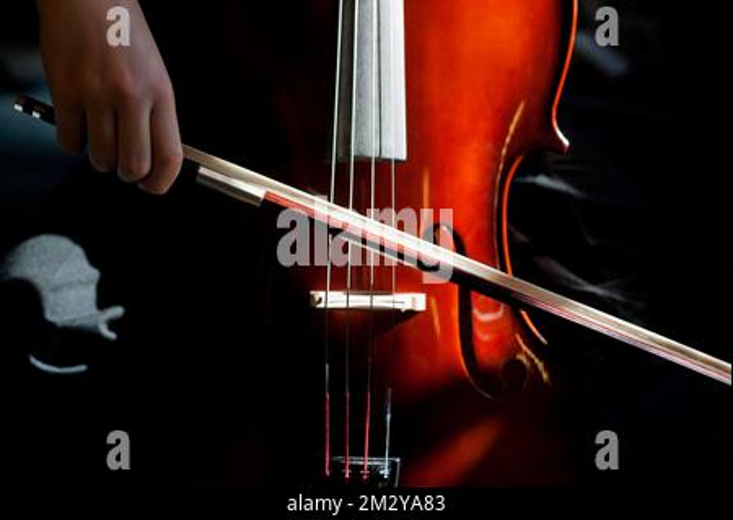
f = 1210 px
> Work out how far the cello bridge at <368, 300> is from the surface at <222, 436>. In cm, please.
15.3 cm
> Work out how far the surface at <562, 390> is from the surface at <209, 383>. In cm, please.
27.7 cm
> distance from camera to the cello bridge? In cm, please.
It's 91.2 cm away.
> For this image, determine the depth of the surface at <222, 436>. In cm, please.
Roughly 92.5 cm from the viewpoint.
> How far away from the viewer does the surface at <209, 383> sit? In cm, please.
The surface at <209, 383> sits about 94.1 cm away.
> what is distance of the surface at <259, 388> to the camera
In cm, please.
The surface at <259, 388> sits about 92.4 cm away.
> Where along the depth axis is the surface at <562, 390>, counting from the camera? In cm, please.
Depth: 95.3 cm.
